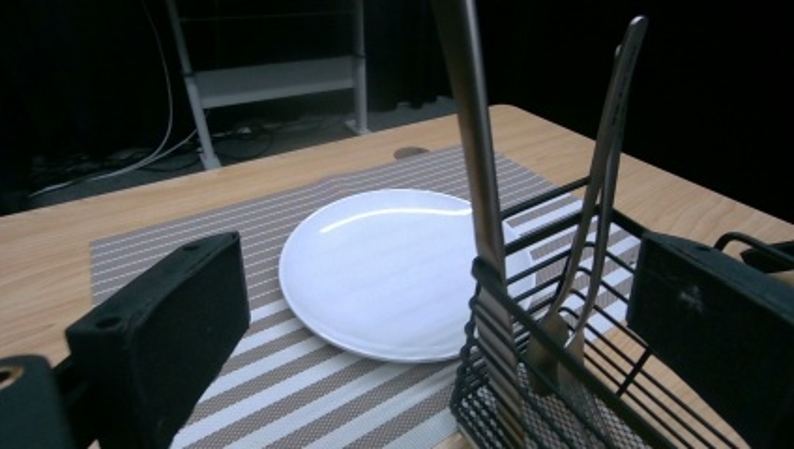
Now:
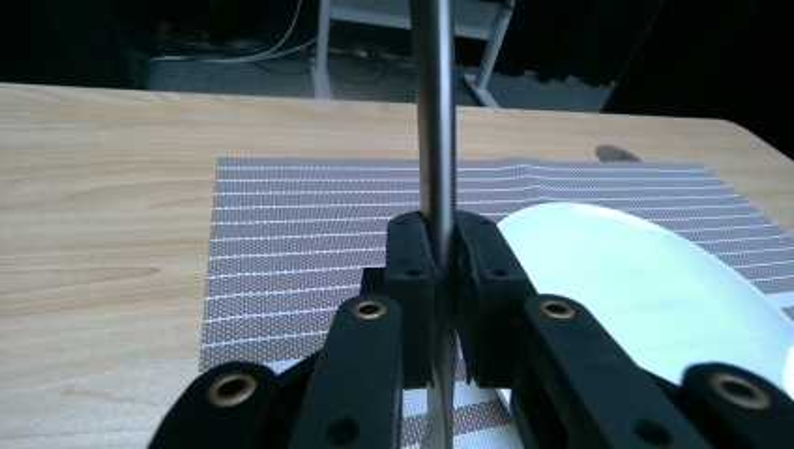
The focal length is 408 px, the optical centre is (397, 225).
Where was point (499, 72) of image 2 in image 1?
[375, 110]
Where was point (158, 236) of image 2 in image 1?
[49, 305]
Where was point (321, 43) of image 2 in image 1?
[202, 132]
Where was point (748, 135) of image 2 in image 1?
[516, 110]
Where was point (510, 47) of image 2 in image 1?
[376, 88]
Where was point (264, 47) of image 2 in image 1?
[149, 151]
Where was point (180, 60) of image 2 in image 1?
[64, 187]
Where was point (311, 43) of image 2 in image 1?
[194, 135]
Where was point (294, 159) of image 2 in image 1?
[153, 226]
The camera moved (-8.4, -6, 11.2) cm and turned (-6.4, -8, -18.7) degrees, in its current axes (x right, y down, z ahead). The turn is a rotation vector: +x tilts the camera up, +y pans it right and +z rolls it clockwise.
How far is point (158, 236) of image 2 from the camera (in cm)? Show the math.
Same point in image 1: (49, 305)
Lens distortion: small
With the camera's turn undone = (49, 305) rotated by (6.4, 8, 18.7) degrees = (138, 159)
Shift in y = 159 - 236 = -77 px
Pixels from centre = 159 - 225 = -66 px
Depth = (focal length × move down - pixels from centre × move ahead) / shift = (408 × (-6) - (-66) × 11.2) / (-77) = (-2448 - (-739.2)) / (-77) = -1708.8 / (-77) = 22.2 cm
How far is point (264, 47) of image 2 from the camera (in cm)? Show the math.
Same point in image 1: (149, 151)
Lens distortion: small
With the camera's turn undone = (149, 151) rotated by (6.4, 8, 18.7) degrees = (255, 45)
Shift in x = 255 - 264 = -9 px, too small to triangulate
Estimated depth ≈ 174.1 cm
